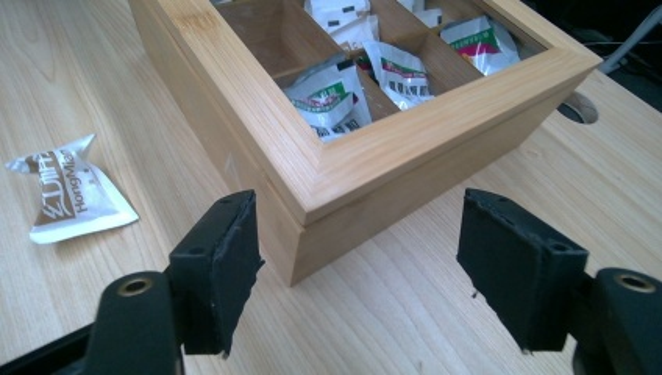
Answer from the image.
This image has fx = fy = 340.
[request] Please report the distance between the lens and the sachet at column 74, row 197. Round it. Tell me briefly.
[reply] 7 inches from the camera.
[request] Okay, the spot at pixel column 278, row 166 versus the spot at pixel column 124, row 235: which one's closer to the camera? Tell me briefly.
[reply] The spot at pixel column 278, row 166, I think.
[request] the spot at pixel column 181, row 269 further from lens than the spot at pixel column 534, row 144
[reply] No.
